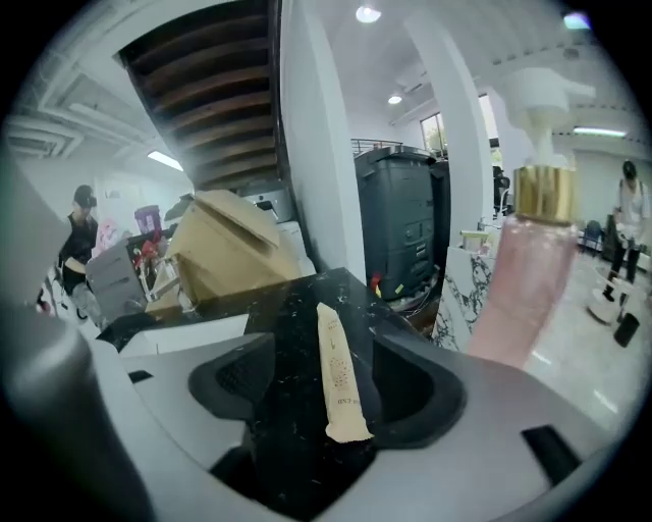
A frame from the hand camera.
**Question:** What's the additional depth of pixel <411, 173> compared with pixel <274, 270>? Roughly is fine. Say it as you would aloud.
**Answer:** Thirty-three centimetres.

**Question:** What's the depth of pixel <313, 183> in this frame? Roughly is fine. Say it as you would aloud.
**Answer:** One hundred five centimetres.

**Question:** Looking at this photo, what's the depth of pixel <212, 221>? Roughly is fine. Say it as you would aloud.
**Answer:** Thirty-four centimetres.

**Question:** Say how far pixel <305, 199> is from pixel <387, 265>. Roughly is fine. Say it as you would aloud.
**Answer:** One hundred four centimetres.

